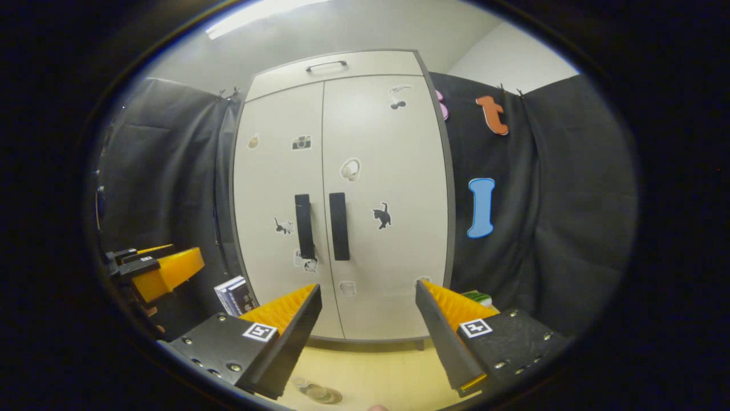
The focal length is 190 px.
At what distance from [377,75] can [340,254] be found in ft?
1.578

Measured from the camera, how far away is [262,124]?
0.362 m

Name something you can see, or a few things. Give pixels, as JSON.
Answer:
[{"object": "round coaster", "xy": [319, 393]}]

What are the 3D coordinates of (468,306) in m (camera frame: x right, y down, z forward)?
(0.068, 0.072, 0.089)

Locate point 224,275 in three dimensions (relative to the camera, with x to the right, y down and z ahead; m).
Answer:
(-0.723, 0.384, 0.665)

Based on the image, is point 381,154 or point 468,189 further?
point 468,189

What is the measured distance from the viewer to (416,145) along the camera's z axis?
33.7 centimetres

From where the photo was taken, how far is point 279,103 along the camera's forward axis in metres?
0.352

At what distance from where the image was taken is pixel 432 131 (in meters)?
0.329

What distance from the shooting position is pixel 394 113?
0.333 metres

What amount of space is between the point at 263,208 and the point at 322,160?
191 mm

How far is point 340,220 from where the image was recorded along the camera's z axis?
33.7 cm

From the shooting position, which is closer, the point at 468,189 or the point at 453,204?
the point at 453,204

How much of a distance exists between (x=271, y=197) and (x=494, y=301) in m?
1.206

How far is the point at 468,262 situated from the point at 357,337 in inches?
23.82

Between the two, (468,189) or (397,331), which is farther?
(468,189)

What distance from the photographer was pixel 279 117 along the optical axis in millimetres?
356

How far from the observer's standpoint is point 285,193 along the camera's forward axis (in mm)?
374
